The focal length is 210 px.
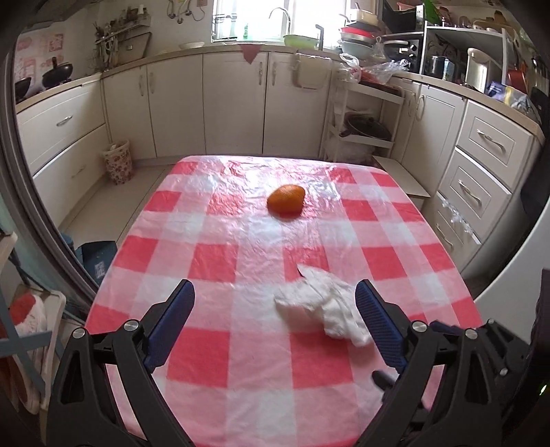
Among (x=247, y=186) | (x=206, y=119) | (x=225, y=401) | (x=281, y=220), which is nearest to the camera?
(x=225, y=401)

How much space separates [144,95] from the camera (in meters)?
0.964

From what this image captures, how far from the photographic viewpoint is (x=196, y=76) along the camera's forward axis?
37.59 inches

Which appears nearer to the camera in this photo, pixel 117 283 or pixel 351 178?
pixel 117 283

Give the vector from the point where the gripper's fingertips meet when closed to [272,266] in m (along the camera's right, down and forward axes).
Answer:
(-0.002, 0.015, 0.112)

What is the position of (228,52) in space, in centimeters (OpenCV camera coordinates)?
(-25.3, -95.7, 87.5)

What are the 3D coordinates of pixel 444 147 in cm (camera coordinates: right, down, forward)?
(74.1, -32.8, 64.8)

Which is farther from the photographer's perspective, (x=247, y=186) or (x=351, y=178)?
(x=351, y=178)

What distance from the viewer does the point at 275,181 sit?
0.387 m

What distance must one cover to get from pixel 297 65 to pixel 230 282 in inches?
44.21

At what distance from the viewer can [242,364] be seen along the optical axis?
0.153 meters

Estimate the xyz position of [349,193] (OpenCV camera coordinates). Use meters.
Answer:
(0.141, -0.055, 0.375)

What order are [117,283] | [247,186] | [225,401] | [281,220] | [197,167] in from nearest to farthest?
[225,401]
[117,283]
[281,220]
[247,186]
[197,167]

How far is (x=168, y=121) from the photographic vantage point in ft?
3.657

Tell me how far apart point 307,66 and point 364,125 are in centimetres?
46.9

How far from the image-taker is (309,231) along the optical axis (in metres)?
0.292

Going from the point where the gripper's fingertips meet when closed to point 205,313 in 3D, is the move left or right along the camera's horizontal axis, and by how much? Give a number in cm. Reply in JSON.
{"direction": "left", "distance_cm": 6.7}

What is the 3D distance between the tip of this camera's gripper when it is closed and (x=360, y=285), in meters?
0.054

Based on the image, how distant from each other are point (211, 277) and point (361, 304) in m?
0.168

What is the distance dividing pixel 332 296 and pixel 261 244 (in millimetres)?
114

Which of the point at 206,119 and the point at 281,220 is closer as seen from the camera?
the point at 281,220

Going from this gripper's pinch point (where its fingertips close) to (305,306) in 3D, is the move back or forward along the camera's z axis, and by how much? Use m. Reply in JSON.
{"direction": "forward", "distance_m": 0.053}

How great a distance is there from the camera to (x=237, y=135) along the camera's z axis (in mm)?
1229

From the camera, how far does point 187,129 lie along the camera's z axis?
1174 millimetres

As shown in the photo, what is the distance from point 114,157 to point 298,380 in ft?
4.819

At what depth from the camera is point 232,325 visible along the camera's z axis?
0.182 m

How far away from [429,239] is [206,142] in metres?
1.307
